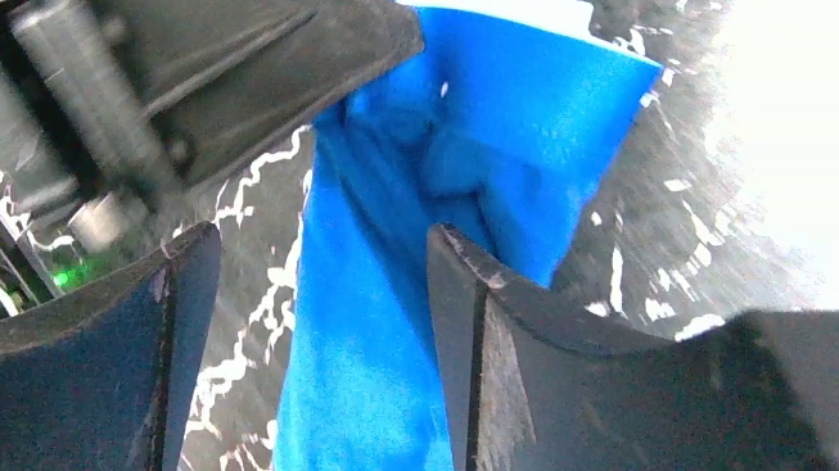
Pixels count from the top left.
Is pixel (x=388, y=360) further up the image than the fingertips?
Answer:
no
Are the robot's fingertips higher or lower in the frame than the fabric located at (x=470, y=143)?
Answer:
lower
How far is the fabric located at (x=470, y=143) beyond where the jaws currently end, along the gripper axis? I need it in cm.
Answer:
1.4 cm
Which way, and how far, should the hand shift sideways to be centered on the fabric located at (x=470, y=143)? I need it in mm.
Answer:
39 mm to the right
